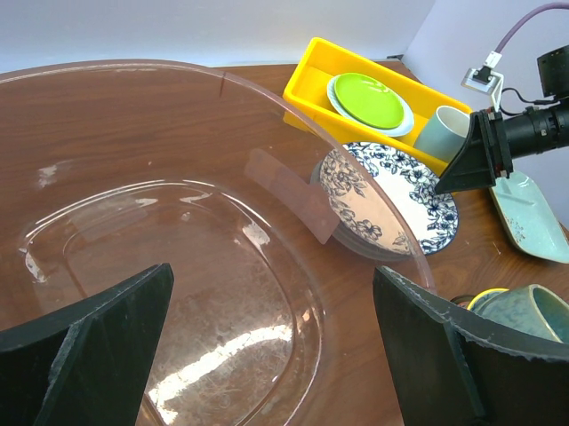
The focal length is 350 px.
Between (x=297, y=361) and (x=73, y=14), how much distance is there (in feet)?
1.86

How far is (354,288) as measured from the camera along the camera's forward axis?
45.9 cm

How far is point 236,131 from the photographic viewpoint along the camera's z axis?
414 millimetres

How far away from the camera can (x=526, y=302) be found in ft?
1.04

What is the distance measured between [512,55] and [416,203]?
503 mm

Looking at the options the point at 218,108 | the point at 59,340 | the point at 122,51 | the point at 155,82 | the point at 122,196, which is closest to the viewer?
the point at 59,340

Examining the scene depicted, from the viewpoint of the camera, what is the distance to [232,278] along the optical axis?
41.4 centimetres

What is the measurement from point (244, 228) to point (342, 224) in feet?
0.47

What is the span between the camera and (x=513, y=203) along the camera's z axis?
672 millimetres

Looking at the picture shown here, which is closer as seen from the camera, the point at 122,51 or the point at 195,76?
the point at 195,76

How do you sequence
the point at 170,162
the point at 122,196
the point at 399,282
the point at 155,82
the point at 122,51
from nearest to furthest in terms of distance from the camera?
the point at 399,282, the point at 155,82, the point at 122,196, the point at 170,162, the point at 122,51

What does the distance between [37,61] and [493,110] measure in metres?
0.66

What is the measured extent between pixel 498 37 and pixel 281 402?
2.839 feet

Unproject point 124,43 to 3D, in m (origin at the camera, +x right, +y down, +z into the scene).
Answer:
(-0.271, -0.282, 0.562)

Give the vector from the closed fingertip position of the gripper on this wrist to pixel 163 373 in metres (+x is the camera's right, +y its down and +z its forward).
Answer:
(-0.115, 0.129, 0.186)

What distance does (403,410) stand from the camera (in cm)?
11.1

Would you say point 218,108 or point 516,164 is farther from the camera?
point 516,164

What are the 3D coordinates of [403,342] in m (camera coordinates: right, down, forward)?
(0.036, 0.041, 0.111)

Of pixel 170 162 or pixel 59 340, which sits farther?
pixel 170 162

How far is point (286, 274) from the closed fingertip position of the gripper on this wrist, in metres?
0.29

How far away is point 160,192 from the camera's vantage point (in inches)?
17.76

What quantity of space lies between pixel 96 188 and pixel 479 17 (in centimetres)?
87.8

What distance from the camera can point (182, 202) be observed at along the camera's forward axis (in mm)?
453

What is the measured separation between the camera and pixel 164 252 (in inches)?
15.97

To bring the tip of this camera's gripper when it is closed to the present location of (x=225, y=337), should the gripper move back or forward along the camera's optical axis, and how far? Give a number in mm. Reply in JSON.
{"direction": "forward", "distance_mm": 224}

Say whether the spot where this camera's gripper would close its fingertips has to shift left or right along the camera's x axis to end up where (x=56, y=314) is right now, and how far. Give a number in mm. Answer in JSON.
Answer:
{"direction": "left", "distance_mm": 53}

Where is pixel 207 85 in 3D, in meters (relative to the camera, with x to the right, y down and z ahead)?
(-0.089, -0.141, 0.374)
